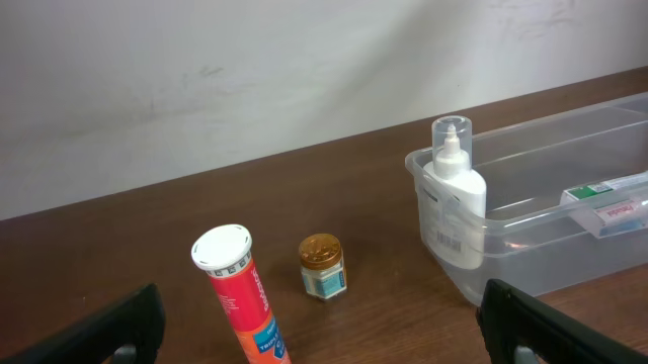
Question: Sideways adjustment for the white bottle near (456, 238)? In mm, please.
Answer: right 105 millimetres

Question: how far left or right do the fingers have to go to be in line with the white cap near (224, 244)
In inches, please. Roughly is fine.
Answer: left 2 inches

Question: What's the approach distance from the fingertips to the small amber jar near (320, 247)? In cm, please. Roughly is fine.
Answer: ~17 centimetres

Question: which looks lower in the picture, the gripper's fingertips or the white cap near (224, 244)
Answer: the gripper's fingertips

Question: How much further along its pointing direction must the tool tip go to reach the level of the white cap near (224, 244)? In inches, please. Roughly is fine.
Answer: ~3 inches

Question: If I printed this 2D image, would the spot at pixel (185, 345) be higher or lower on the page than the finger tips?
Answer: lower

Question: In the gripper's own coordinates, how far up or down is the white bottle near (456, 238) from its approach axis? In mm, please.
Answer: down 83 millimetres

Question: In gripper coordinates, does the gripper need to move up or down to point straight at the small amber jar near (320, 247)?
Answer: down

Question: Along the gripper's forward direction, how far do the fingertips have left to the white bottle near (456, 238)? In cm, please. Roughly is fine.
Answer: ~15 centimetres

